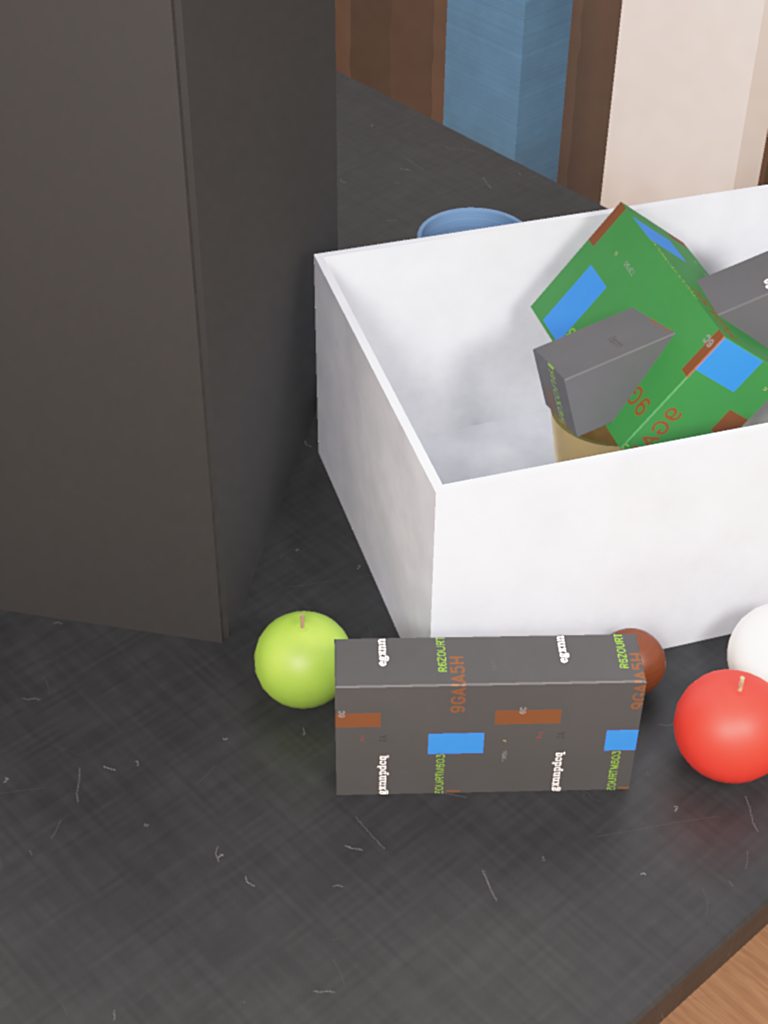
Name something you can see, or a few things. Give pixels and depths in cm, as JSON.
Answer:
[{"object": "box", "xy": [666, 290], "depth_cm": 102.1}]

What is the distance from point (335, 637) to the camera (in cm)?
97.8

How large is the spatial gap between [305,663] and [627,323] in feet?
0.978

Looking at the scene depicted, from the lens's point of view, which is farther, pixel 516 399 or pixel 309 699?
pixel 516 399

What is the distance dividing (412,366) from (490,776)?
0.344 m

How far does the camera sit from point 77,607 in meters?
1.049

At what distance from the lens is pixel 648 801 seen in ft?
3.110

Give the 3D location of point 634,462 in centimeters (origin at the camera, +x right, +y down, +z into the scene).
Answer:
(14.4, -2.8, 92.7)

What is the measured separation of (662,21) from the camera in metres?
2.302

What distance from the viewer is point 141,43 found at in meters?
0.780

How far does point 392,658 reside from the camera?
0.905 meters

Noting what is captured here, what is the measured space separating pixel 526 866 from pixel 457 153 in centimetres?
83.5

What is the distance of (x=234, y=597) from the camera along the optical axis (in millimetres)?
1046

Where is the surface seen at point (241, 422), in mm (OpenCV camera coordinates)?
(-88, -56, 1000)

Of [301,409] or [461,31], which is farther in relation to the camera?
[461,31]

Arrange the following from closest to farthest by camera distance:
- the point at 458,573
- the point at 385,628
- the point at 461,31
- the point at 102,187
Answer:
the point at 102,187
the point at 458,573
the point at 385,628
the point at 461,31

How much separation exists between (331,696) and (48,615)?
0.209 m

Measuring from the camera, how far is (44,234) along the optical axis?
864 millimetres
